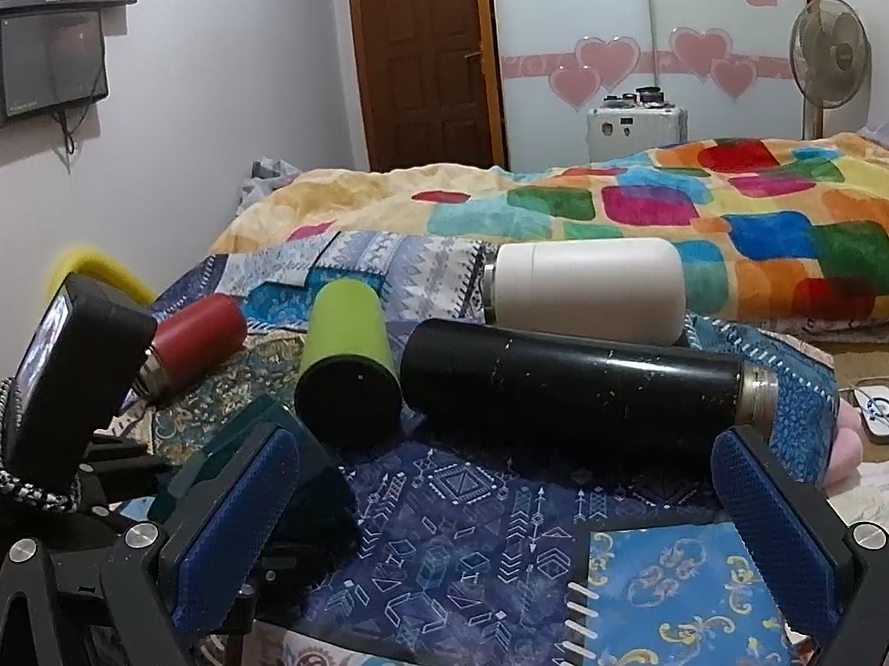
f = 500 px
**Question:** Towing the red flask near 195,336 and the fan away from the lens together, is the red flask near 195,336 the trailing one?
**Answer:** Yes

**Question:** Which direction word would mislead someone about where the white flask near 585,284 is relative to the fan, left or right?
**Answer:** Right

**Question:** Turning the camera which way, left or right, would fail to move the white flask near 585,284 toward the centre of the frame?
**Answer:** Left

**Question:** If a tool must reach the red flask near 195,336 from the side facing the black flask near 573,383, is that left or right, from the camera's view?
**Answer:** Right

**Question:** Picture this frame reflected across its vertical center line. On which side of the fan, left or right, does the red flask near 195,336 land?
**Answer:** Right

